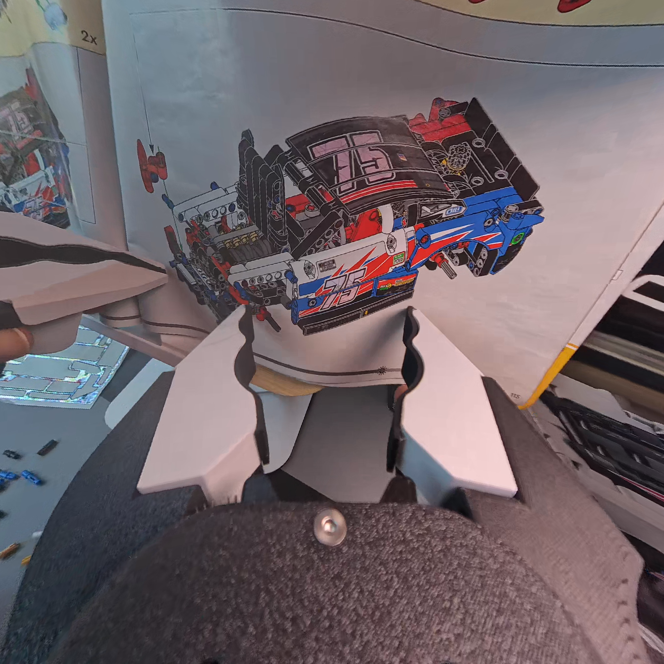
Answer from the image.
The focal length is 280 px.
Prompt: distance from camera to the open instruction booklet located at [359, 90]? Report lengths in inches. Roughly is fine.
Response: 4 inches.

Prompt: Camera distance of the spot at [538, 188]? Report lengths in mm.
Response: 109 millimetres.

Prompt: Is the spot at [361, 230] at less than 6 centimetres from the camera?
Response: No.

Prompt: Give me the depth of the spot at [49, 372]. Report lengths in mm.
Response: 354 millimetres.

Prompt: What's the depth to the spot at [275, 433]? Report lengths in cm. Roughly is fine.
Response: 31 centimetres.

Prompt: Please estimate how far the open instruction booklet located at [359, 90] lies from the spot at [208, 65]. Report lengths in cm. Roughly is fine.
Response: 6 centimetres.

